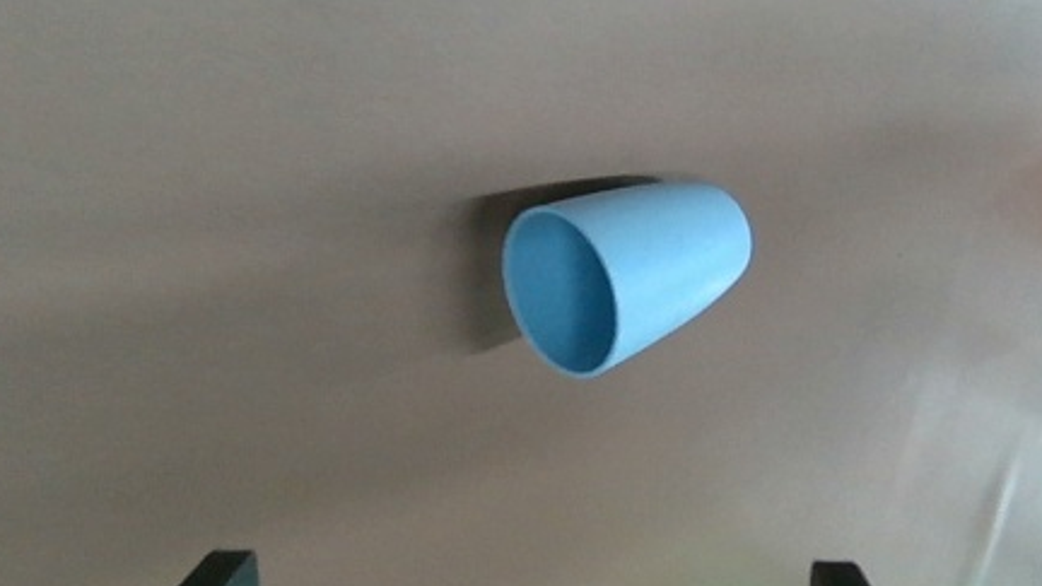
Input: Planning a pinch grasp on the light-blue cup: how wide is it?
(A) 0.034 metres
(B) 0.069 metres
Output: B
Input: Tell me the distance between the camera and the light-blue cup.
(A) 0.272 metres
(B) 0.389 metres
Output: B
Input: Longest side of the light-blue cup — how long?
(A) 0.390 metres
(B) 0.697 metres
(C) 0.122 metres
(D) 0.219 metres
Output: C
